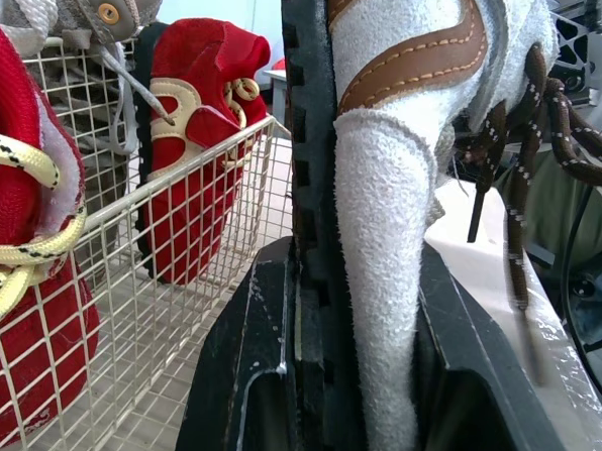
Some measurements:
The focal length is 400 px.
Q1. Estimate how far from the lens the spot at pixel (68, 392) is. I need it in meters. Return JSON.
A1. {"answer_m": 0.154}

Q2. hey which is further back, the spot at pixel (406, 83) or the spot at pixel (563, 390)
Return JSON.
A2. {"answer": "spot at pixel (563, 390)"}

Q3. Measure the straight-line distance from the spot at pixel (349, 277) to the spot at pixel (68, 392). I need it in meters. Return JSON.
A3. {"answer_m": 0.146}

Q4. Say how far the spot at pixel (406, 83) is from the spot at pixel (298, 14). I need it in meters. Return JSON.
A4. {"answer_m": 0.032}

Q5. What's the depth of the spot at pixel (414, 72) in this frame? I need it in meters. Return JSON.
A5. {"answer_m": 0.064}

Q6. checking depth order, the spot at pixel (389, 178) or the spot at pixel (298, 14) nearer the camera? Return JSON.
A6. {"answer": "spot at pixel (389, 178)"}

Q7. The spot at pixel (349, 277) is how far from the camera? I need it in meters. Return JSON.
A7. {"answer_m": 0.062}

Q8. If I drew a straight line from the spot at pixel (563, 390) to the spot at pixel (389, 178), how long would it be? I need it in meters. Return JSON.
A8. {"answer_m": 0.312}

